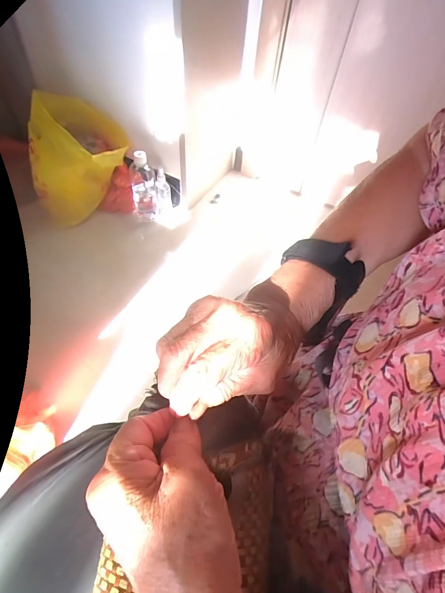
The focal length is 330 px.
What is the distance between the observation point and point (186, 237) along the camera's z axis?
38.43 inches

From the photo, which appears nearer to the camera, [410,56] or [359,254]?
[359,254]

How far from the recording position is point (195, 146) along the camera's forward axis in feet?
3.625

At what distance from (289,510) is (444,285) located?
0.175m

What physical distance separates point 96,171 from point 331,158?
662mm

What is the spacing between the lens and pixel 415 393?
15.3 centimetres

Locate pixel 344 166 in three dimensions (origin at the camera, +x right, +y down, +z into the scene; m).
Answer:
(0.348, -0.373, 0.956)

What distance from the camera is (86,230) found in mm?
965

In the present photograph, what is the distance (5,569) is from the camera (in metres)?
0.251

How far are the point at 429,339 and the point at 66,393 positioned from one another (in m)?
0.692

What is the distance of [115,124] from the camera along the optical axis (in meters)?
0.923

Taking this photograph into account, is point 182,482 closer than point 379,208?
Yes

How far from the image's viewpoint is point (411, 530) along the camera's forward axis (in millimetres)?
145

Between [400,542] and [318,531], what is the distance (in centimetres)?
7.1

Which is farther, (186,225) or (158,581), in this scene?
(186,225)

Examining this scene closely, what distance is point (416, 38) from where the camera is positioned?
0.762m

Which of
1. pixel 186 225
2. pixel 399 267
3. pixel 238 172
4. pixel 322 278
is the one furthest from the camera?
pixel 238 172

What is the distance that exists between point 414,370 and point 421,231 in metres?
0.154

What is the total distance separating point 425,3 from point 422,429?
0.950 metres

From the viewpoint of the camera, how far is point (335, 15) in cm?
78.4

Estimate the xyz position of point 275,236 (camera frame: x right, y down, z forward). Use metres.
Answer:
(0.172, -0.196, 1.084)

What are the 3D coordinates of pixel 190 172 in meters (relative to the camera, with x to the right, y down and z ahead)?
(-0.113, -0.436, 1.178)

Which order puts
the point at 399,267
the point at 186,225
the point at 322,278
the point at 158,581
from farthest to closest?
the point at 186,225 → the point at 322,278 → the point at 399,267 → the point at 158,581
